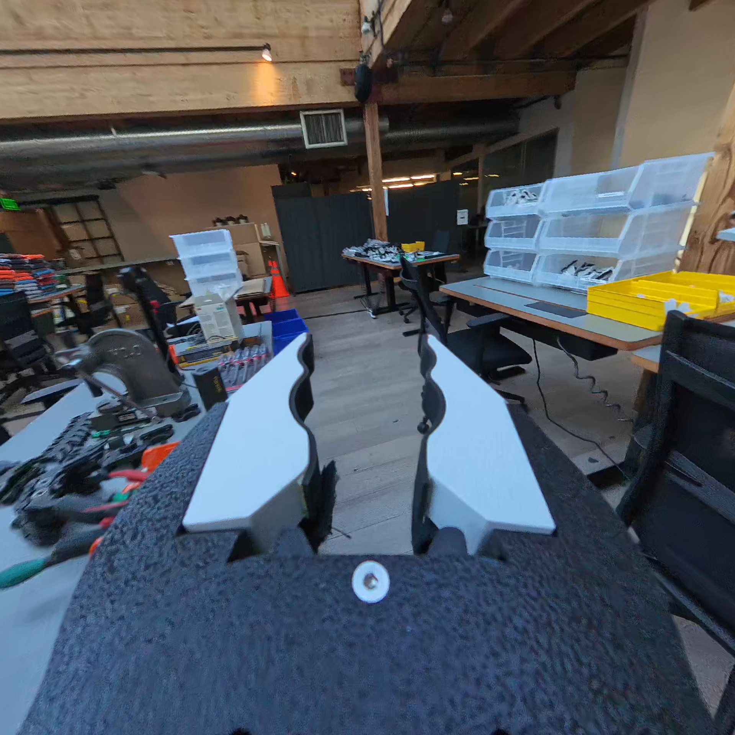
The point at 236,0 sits 13.1 feet from the camera.
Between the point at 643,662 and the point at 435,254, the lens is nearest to the point at 643,662.
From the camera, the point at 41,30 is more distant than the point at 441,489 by 11.7 feet.
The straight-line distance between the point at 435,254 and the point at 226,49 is 13.3 feet.
